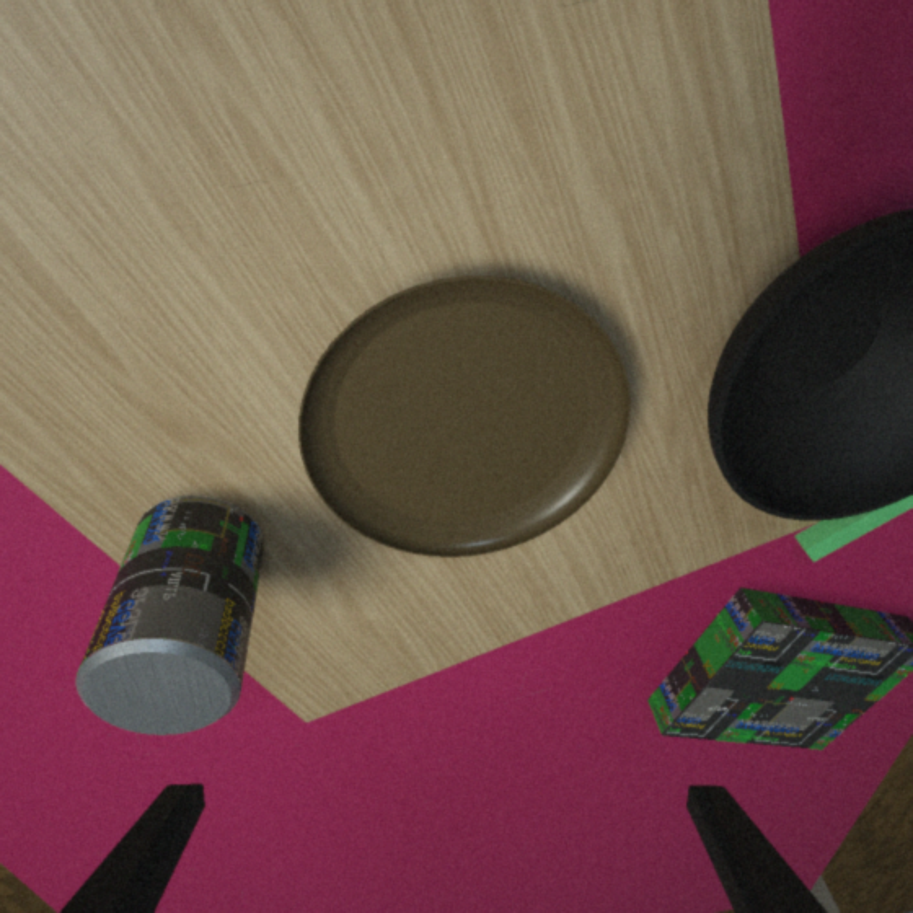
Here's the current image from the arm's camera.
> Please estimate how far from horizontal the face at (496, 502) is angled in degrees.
0
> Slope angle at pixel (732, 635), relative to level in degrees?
90
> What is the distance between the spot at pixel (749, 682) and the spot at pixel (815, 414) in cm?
24
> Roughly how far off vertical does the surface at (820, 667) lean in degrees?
90
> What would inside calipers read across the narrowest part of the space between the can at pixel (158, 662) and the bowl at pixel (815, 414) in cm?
26
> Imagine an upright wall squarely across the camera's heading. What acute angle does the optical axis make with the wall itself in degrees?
37
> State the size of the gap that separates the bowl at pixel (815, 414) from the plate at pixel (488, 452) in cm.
4
